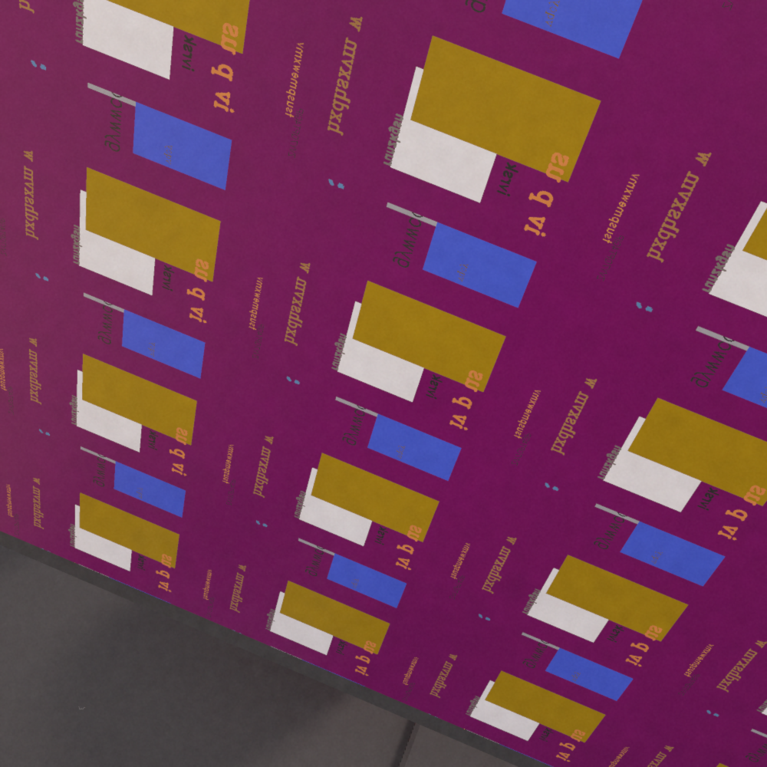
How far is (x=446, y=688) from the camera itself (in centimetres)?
44.9

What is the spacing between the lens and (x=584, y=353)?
0.314 metres

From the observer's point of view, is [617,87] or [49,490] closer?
[617,87]

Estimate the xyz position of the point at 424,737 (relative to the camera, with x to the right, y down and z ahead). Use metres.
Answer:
(0.017, 0.148, 0.579)

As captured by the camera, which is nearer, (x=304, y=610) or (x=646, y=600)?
(x=646, y=600)

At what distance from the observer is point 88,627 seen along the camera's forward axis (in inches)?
23.29

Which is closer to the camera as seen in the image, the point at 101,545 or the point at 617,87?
the point at 617,87

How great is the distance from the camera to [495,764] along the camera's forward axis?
577 millimetres

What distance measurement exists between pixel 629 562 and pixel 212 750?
0.869ft

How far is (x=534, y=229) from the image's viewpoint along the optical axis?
11.52 inches

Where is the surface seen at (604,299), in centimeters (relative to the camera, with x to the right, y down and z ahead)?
(4.8, -1.8, 30.0)

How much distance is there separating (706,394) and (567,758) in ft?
0.619

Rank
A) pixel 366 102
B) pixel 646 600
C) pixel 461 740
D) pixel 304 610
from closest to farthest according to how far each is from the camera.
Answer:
pixel 366 102 → pixel 646 600 → pixel 304 610 → pixel 461 740

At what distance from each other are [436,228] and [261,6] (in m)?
0.061

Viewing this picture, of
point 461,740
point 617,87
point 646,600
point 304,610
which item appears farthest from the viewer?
point 461,740

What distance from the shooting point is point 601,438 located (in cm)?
33.4

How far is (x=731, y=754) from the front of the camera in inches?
16.45

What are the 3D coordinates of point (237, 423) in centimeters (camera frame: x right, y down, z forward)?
(-4.0, 1.1, 38.2)

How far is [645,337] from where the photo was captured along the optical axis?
0.998 feet

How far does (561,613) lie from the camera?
395mm

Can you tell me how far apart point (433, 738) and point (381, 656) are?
0.475 feet

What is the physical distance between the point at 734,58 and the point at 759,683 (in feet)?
0.662

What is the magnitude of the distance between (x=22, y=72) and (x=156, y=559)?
0.191 meters
